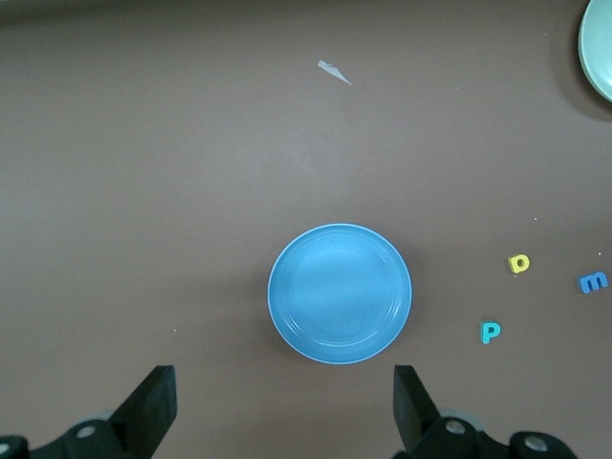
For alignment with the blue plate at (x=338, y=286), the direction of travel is right.
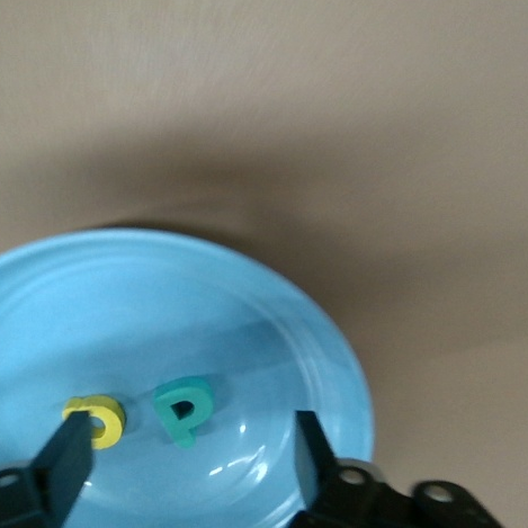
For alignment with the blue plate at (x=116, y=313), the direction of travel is left.
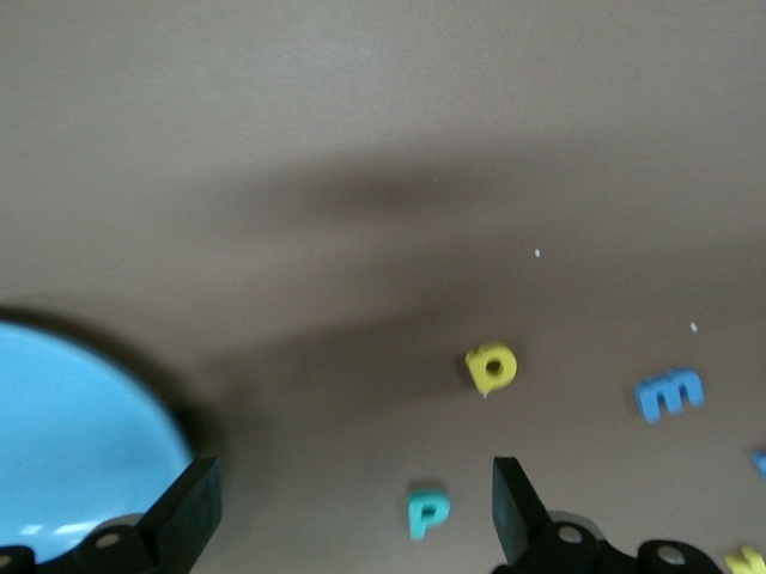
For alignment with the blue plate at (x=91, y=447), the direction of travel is left.
